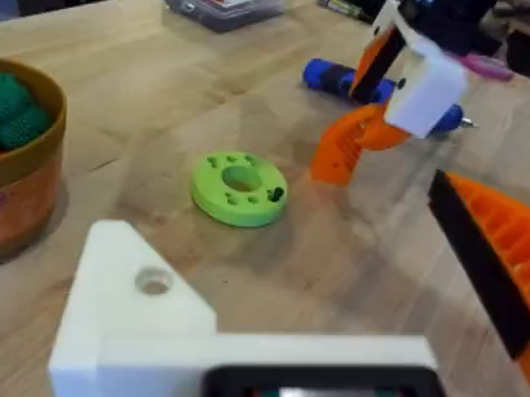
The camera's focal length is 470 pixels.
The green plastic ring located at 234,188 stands 25 millimetres high.
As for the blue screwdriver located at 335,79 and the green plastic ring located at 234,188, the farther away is the blue screwdriver.
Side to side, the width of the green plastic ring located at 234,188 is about 83 millimetres.
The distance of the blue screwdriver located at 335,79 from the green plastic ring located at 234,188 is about 265 millimetres.
